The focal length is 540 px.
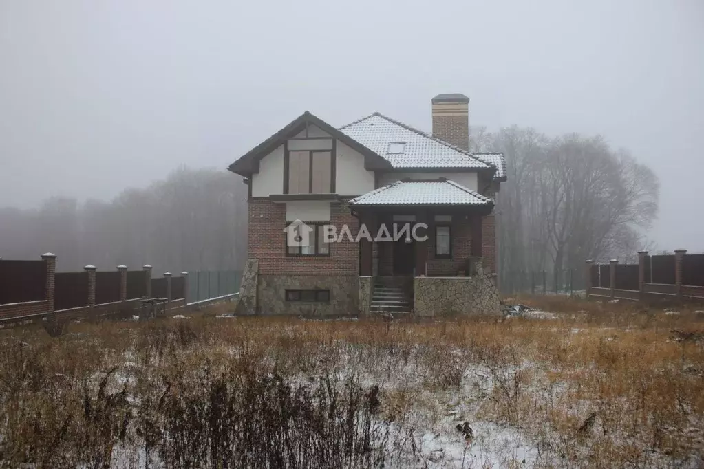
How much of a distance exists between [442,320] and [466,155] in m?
8.22

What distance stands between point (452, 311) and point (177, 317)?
922cm

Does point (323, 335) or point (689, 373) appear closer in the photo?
point (689, 373)

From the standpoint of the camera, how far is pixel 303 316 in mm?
19656

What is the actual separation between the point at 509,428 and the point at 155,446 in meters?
3.71

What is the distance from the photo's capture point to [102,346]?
10.5m

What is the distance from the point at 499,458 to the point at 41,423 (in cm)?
461

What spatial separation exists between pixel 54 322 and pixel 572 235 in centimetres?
4263

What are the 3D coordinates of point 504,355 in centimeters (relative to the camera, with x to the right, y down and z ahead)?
(267, 211, 939)

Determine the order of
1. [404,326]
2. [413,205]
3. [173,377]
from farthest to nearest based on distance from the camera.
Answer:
[413,205], [404,326], [173,377]

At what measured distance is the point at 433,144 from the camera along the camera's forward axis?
74.3ft

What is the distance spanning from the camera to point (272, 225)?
20.8 metres

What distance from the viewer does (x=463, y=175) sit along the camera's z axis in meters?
21.1

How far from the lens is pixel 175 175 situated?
71.1 meters

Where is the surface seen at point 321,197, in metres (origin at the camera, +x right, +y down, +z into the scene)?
(-1.13, -1.40, 20.06)

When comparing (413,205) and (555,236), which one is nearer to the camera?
(413,205)

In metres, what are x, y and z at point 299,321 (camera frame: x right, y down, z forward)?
(-1.64, 2.69, 16.59)

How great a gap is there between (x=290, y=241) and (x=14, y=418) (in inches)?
599

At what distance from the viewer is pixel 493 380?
300 inches

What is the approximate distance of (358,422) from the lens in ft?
16.9

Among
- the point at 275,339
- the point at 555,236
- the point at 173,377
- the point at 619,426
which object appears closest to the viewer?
the point at 619,426

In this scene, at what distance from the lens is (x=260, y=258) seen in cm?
2084

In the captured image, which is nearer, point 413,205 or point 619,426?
point 619,426
